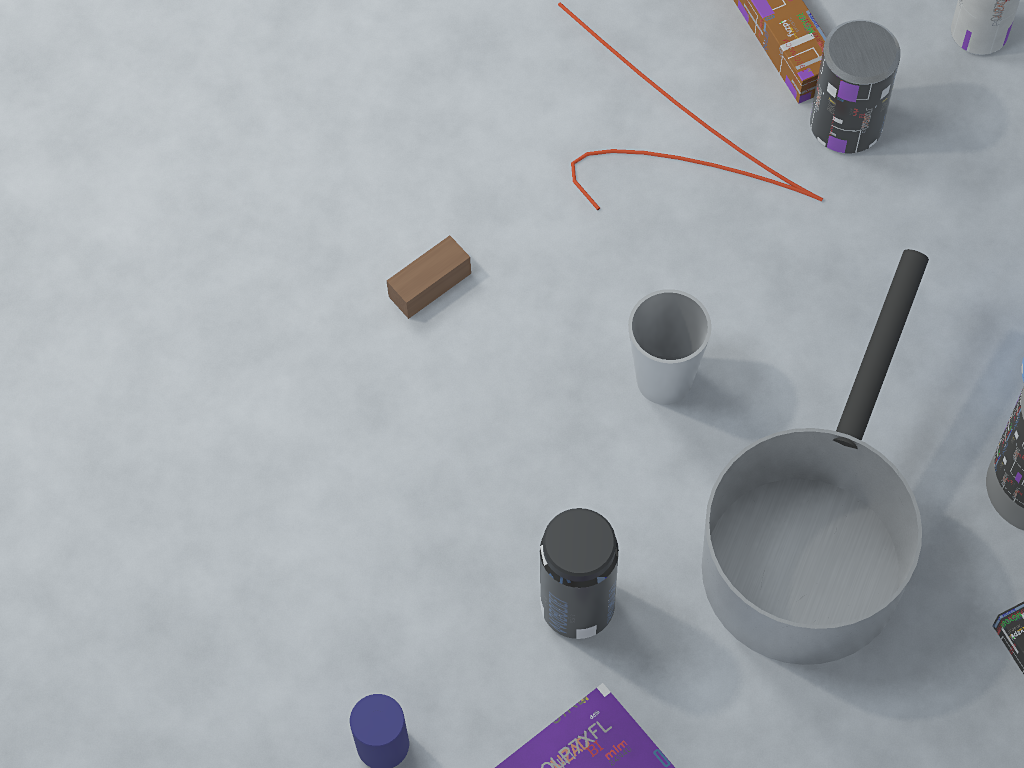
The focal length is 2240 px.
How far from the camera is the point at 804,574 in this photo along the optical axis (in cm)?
184.2

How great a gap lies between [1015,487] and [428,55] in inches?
26.52

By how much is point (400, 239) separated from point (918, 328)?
18.15 inches

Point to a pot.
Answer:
(817, 522)

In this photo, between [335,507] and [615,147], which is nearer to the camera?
[335,507]

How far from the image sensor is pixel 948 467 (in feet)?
6.185

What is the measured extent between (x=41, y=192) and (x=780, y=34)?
0.682m

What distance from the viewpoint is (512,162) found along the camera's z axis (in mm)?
2021

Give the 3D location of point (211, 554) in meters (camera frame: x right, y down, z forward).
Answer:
(-0.250, 0.142, 1.863)

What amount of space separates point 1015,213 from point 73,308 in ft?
2.745

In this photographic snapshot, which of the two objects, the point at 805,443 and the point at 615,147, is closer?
the point at 805,443

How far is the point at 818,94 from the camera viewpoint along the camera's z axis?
6.469 feet

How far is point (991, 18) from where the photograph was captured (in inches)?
78.93

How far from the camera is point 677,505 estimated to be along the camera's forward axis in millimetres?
1875

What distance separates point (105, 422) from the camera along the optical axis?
1.917 m

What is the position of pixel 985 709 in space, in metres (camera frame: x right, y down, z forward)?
(0.379, 0.261, 1.794)

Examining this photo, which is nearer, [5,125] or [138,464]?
[138,464]

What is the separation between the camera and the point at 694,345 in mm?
1886
